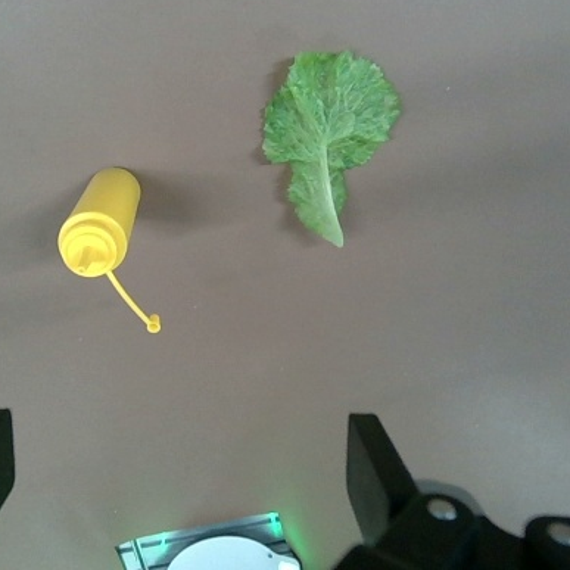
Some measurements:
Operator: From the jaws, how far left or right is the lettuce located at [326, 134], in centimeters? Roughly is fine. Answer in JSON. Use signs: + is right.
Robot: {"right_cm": 10}
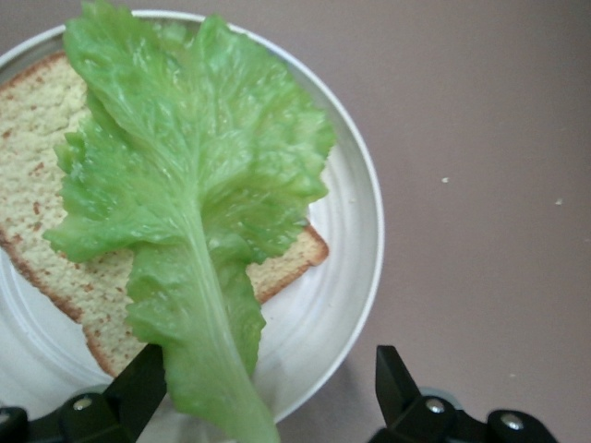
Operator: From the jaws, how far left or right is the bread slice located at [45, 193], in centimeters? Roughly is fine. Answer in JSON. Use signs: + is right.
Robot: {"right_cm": -10}
